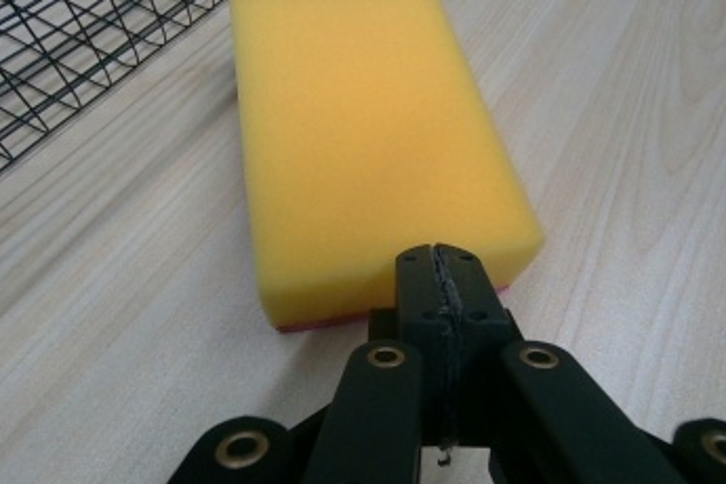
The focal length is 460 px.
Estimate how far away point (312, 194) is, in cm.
11.5
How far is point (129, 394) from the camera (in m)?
0.116
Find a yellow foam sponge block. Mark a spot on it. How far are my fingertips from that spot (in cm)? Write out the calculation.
Where the fingertips would meet: pixel (435, 278), depth ≈ 11.2 cm
Yellow foam sponge block: pixel (379, 173), depth ≈ 12.0 cm
Forward = object depth - fingertip depth = 12.0 - 11.2 = 0.8 cm
Right of the fingertips ≈ -1.4 cm
Down from the fingertips ≈ -2.7 cm
Straight-line distance = sqrt(forward^2 + right^2 + down^2) = sqrt(0.8^2 + (-1.4)^2 + (-2.7)^2) = 3.1 cm
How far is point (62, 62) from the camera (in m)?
0.163
